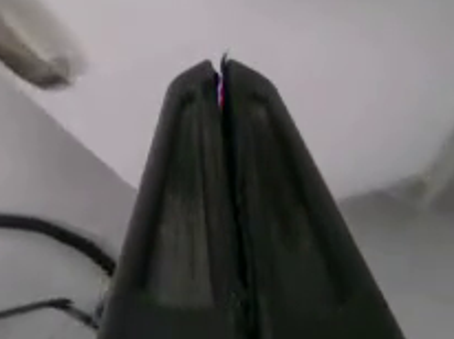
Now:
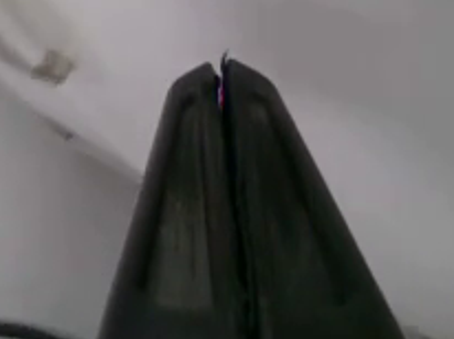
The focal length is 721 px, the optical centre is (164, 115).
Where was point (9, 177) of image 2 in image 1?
[10, 80]
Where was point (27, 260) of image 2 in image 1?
[32, 155]
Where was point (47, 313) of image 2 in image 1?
[53, 202]
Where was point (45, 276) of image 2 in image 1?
[49, 168]
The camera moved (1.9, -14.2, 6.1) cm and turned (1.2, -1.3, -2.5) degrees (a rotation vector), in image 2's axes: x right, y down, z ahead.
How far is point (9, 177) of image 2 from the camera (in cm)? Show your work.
Match in image 1: (10, 80)
Lens distortion: small
With the camera's turn undone = (10, 80) rotated by (-1.2, 1.3, 2.5) degrees = (28, 89)
Disparity in y = 89 - 177 = -88 px
Pixels from centre = 89 - 115 = -26 px
Depth = (focal length · move down - pixels from centre · move ahead) / disparity = (721 · (-14.2) - (-26) · 6.1) / (-88) = (-10238.2 - (-158.6)) / (-88) = -10079.6 / (-88) = 114.5 cm
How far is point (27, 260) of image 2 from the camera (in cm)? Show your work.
Match in image 1: (32, 155)
Lens distortion: small
With the camera's turn undone = (32, 155) rotated by (-1.2, 1.3, 2.5) degrees = (47, 165)
Disparity in y = 165 - 260 = -95 px
Pixels from centre = 165 - 115 = 50 px
Depth = (focal length · move down - pixels from centre · move ahead) / disparity = (721 · (-14.2) - 50 · 6.1) / (-95) = (-10238.2 - 305) / (-95) = -10543.2 / (-95) = 111.0 cm
